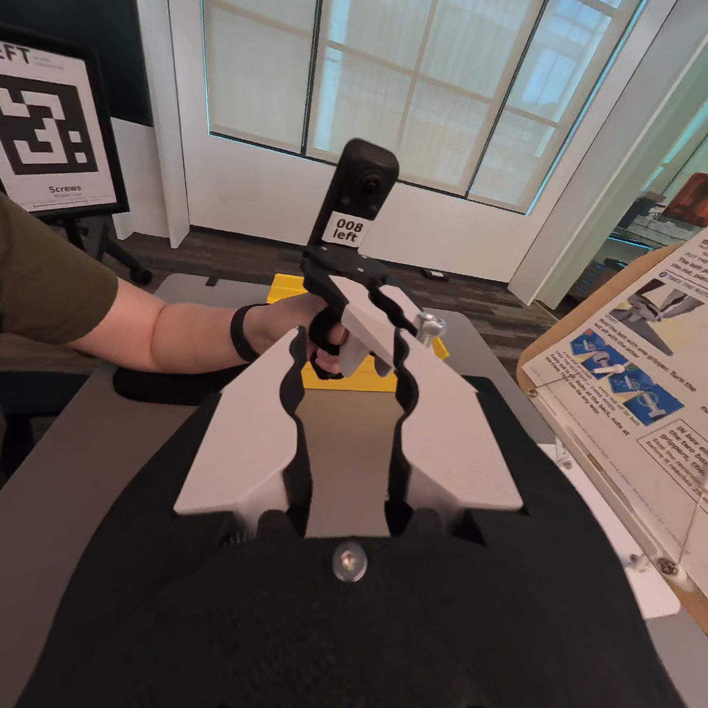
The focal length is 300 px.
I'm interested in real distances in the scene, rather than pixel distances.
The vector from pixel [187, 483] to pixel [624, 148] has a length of 141.2 inches.
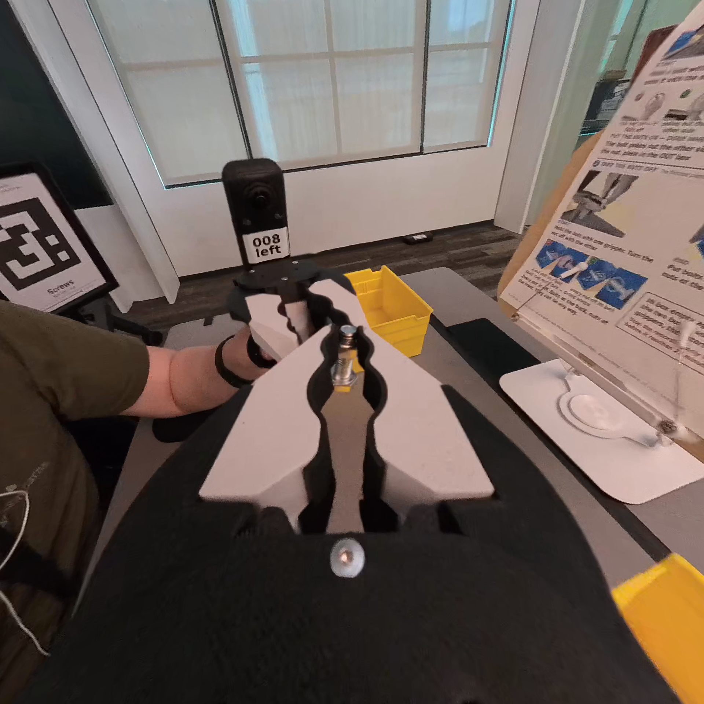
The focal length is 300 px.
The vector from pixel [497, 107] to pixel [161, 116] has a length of 109.9 inches.
